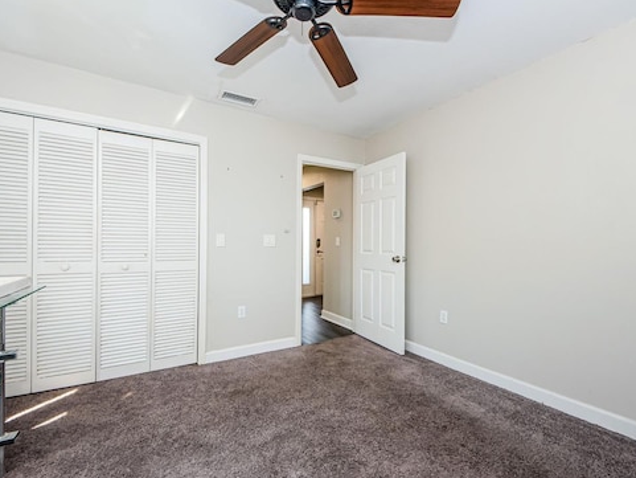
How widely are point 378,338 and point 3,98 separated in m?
3.73

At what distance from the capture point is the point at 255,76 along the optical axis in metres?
2.47

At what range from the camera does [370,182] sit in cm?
357

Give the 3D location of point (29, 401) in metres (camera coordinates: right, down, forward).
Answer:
(-2.01, 1.13, 2.10)

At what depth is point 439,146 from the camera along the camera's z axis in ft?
9.83

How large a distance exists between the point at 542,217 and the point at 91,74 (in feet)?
11.7

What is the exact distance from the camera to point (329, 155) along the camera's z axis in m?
3.63

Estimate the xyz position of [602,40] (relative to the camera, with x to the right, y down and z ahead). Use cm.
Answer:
(176, -123, 200)

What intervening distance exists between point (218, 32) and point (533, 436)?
310 centimetres

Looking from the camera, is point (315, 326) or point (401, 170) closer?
point (401, 170)

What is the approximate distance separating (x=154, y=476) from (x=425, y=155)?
3184 mm

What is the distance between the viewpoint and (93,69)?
2.38 meters

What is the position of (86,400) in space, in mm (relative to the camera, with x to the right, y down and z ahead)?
(-1633, 1141, 2136)

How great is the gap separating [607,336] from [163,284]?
325cm

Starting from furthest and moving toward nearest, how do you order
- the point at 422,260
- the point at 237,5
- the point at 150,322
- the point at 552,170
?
the point at 422,260
the point at 150,322
the point at 552,170
the point at 237,5

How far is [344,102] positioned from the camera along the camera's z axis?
2.91m

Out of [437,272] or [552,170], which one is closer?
[552,170]

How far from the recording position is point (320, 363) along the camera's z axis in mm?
2839

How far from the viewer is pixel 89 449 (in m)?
1.63

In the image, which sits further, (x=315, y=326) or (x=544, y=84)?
(x=315, y=326)

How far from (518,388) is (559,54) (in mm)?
2377

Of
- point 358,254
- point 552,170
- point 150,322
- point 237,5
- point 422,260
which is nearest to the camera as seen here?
point 237,5

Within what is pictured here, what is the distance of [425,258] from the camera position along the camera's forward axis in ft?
10.2
